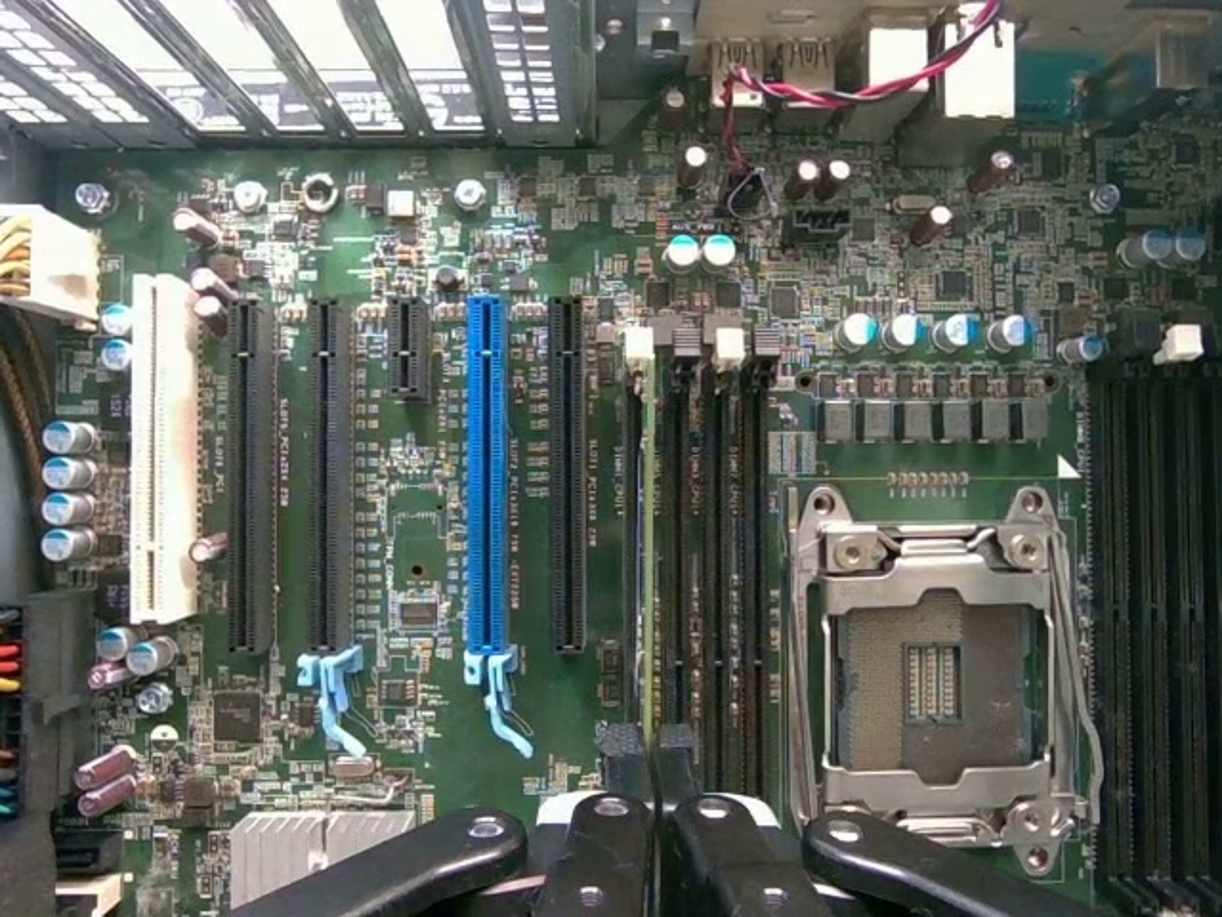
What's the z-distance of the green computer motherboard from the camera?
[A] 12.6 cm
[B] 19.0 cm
[B] 19.0 cm
